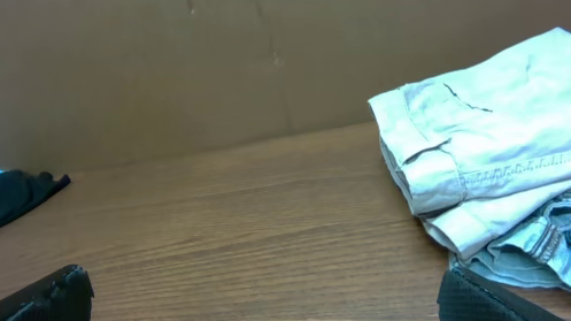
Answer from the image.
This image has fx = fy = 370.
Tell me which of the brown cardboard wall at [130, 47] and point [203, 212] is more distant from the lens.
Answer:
The brown cardboard wall at [130, 47] is further.
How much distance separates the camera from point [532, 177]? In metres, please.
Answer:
It's about 0.293 metres away.
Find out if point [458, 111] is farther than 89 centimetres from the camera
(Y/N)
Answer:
N
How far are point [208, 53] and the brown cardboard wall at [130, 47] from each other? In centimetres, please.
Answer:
That's roughly 13.1 centimetres.
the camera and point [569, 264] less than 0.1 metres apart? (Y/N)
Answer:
N
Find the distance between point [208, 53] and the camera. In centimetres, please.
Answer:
Point [208, 53] sits about 58.6 centimetres away.
